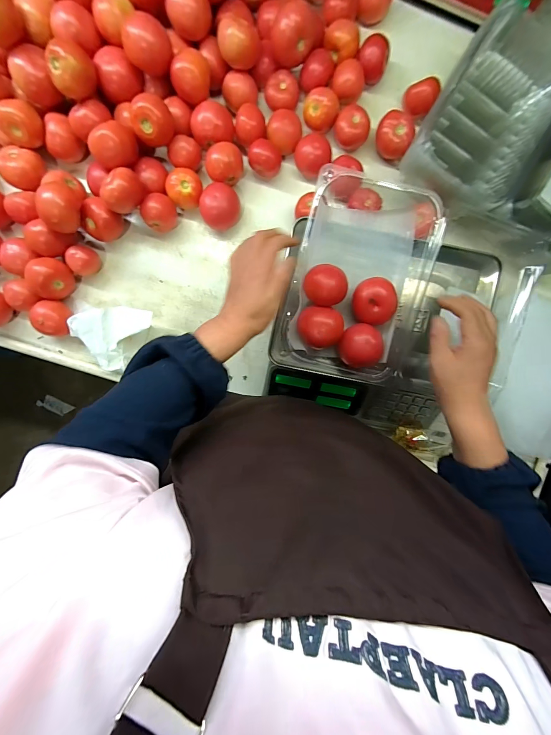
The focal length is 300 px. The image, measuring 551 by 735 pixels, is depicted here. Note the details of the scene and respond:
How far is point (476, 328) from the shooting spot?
34.6 cm

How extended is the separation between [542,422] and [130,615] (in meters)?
0.761

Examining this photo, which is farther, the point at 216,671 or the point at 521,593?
the point at 521,593

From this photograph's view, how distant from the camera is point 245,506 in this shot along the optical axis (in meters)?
0.211

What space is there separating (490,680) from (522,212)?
26.84 inches

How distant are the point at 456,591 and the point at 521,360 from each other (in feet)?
1.998

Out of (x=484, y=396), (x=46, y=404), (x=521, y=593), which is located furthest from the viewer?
(x=46, y=404)

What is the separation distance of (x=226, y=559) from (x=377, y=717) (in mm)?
98

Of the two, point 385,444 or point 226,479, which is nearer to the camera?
point 226,479

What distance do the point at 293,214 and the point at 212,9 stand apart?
1.175ft

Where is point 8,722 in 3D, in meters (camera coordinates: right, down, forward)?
(-0.105, 0.139, 0.119)

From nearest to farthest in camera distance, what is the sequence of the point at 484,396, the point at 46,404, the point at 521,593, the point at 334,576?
the point at 334,576
the point at 521,593
the point at 484,396
the point at 46,404

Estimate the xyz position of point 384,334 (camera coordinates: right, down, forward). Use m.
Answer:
(0.169, -0.051, 0.467)

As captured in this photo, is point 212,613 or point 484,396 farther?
point 484,396

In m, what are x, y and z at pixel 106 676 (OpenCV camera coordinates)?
(-0.077, 0.141, 0.138)

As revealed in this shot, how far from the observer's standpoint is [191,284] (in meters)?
0.614

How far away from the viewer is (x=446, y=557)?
0.731 feet

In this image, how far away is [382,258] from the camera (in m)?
0.477

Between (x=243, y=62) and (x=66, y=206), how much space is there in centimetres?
39.3

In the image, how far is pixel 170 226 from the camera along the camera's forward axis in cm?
58.5

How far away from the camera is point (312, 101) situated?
544 mm

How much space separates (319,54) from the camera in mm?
542

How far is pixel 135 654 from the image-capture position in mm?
147
